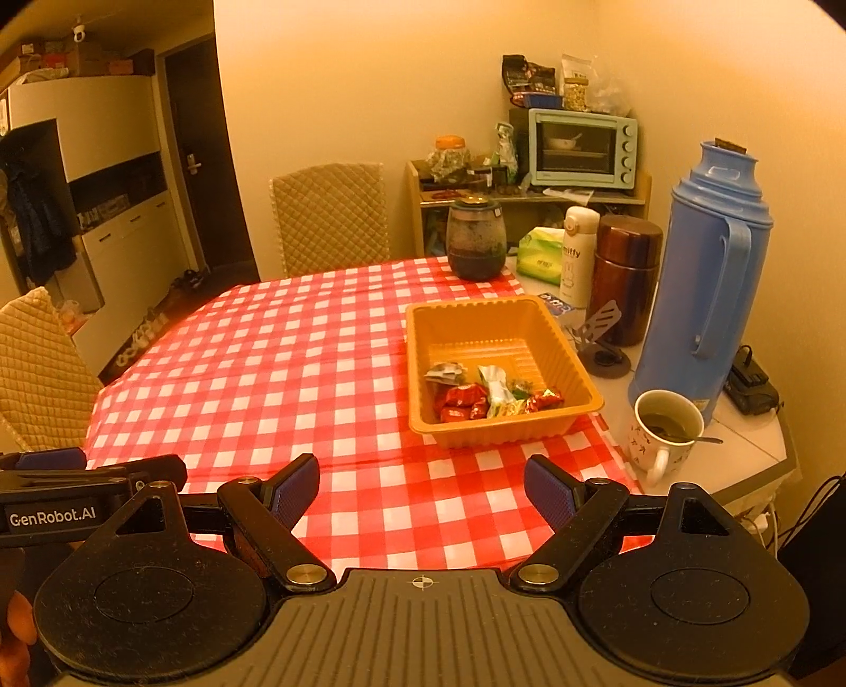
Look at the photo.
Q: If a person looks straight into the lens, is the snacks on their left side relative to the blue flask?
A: No.
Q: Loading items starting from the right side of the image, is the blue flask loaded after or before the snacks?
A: Before.
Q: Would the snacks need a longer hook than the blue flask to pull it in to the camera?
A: Yes.
